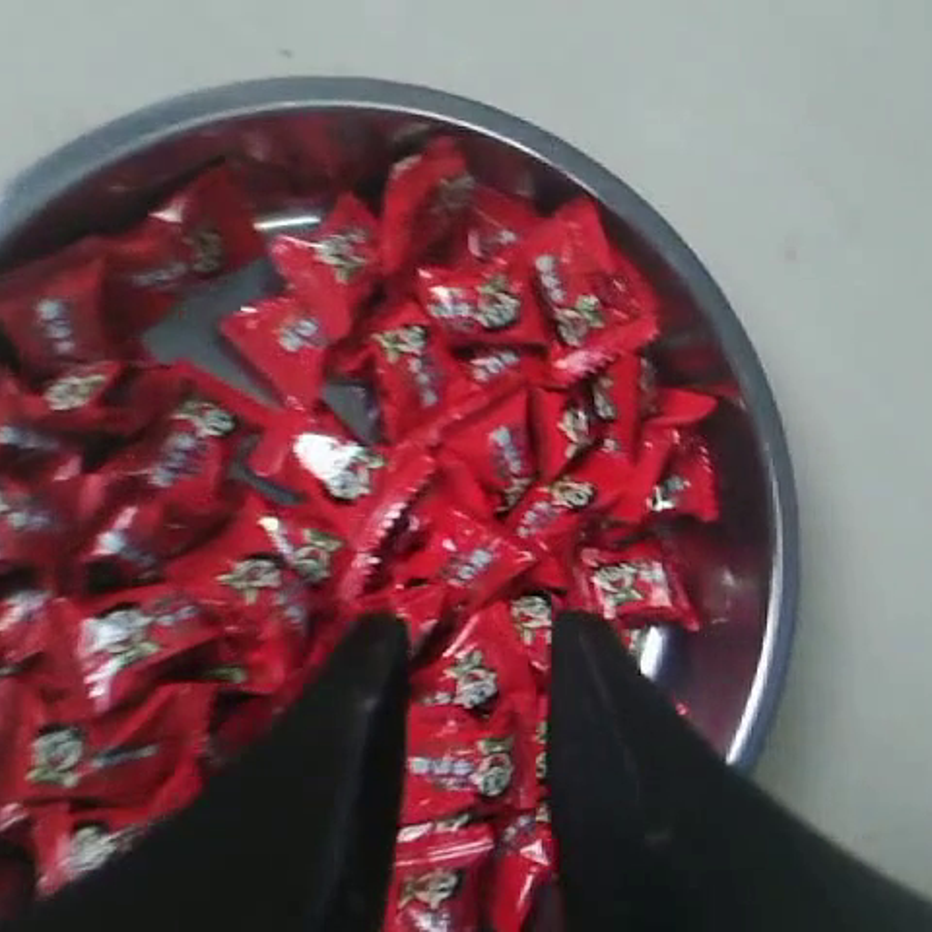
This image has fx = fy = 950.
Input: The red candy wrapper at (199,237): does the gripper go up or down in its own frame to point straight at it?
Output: Up.
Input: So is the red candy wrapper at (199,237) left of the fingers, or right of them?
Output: Left.
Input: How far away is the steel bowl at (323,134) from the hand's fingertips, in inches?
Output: 6.6 in.
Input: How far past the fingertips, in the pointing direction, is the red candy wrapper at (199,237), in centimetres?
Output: 14.4 cm.
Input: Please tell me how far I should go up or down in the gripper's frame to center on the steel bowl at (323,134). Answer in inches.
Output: Up by 2.2 in.
